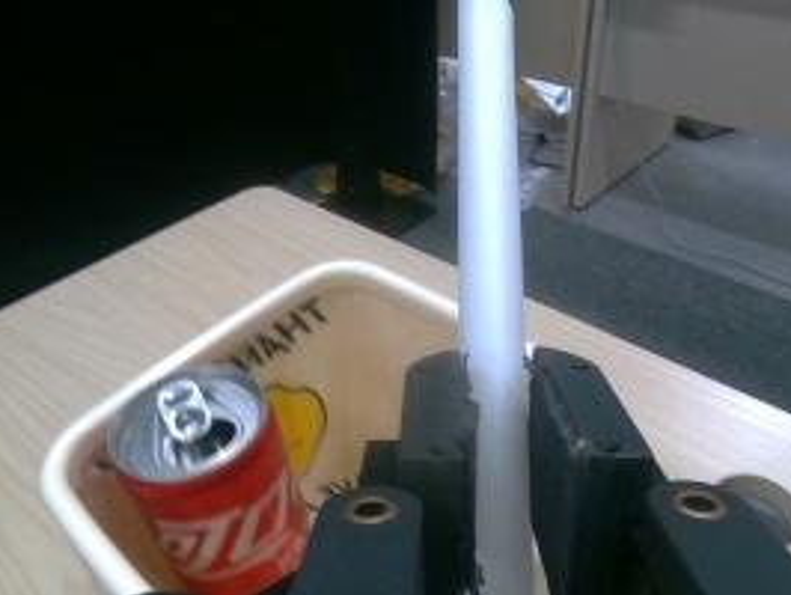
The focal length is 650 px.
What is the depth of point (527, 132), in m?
2.120
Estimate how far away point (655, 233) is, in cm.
168.6
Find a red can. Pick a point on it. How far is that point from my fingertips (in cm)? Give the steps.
Where the fingertips would meet: at (487, 394), depth ≈ 11.2 cm
Red can: at (197, 453), depth ≈ 21.4 cm
Ahead = object depth - fingertip depth = 21.4 - 11.2 = 10.2 cm
Right of the fingertips ≈ -8.8 cm
Down from the fingertips ≈ 2.6 cm
Distance = √(ahead² + right² + down²) = √(10.2² + (-8.8)² + 2.6²) = 13.7 cm
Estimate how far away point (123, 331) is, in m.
0.496
